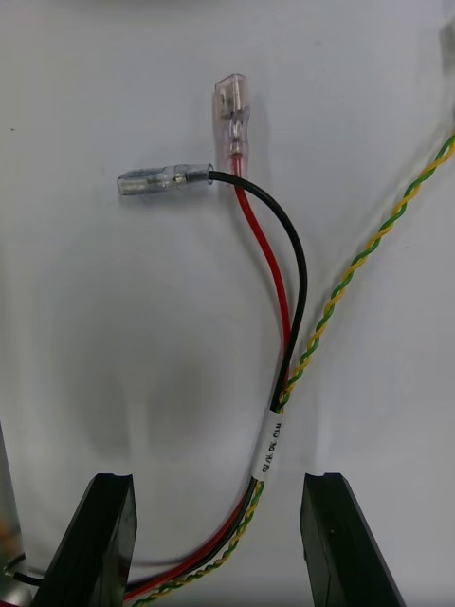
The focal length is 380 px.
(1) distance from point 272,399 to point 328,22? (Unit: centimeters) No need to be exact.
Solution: Close to 9cm.
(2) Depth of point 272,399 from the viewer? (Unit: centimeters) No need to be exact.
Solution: I'd say 11cm.
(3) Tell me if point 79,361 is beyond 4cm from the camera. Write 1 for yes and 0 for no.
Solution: 1
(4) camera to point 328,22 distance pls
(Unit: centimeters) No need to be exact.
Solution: Maybe 8cm.
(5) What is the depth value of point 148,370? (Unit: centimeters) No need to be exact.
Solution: Approximately 10cm.
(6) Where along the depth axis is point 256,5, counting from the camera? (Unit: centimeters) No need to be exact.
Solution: It's about 8cm away.
